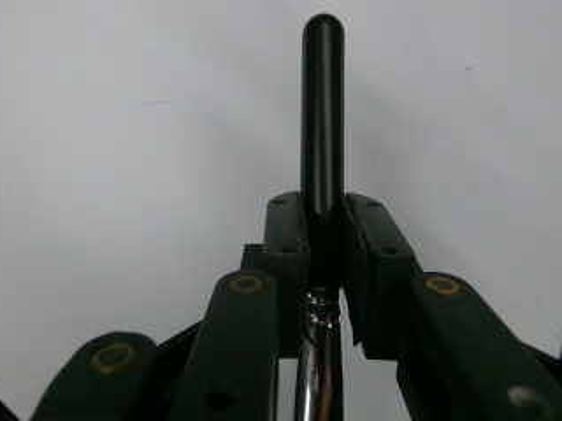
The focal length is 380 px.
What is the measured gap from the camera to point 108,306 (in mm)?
160

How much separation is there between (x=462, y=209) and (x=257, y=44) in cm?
11.3

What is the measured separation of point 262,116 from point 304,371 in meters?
0.111

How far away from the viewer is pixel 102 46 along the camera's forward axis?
170mm

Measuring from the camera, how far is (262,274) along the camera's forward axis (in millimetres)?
72

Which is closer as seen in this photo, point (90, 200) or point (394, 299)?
point (394, 299)

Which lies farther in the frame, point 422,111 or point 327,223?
point 422,111

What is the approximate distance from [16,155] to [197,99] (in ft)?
0.269

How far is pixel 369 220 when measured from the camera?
0.086 metres

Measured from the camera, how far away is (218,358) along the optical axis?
0.053 m

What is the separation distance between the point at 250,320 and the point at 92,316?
0.126 m

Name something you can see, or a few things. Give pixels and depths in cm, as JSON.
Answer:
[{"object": "black pen", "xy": [322, 106], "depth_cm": 8.6}]

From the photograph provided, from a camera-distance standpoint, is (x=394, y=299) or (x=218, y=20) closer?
(x=394, y=299)

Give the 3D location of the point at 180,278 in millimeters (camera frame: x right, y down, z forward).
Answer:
(-42, 28, 160)

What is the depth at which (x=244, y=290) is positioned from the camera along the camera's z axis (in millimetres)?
68

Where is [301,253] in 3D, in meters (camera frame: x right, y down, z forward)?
(0.004, 0.008, 0.074)

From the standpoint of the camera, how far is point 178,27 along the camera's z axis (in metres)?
0.169

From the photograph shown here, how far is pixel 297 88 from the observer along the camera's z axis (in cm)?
16.5
